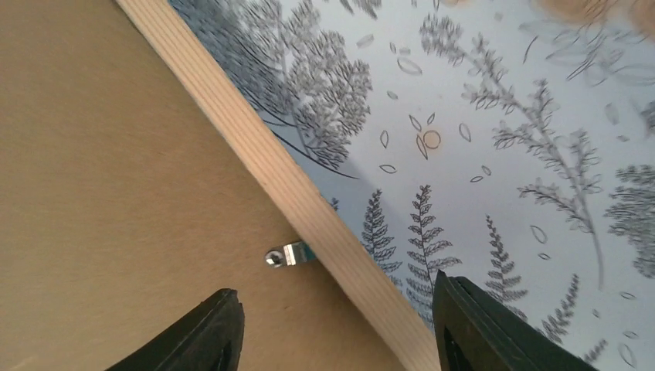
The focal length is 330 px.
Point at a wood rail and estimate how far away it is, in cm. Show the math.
Position in the image: (255, 154)
Edges: (267, 194), (299, 168)
Size in the image = √((299 - 267)² + (194 - 168)²) = 41 px
Actual size ≈ 1.5 cm
Distance = focal length · actual size / size in the image = 330 · 1.5 / 41 = 12.1 cm
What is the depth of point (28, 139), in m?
0.130
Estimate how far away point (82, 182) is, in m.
0.130
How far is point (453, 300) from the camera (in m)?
0.079
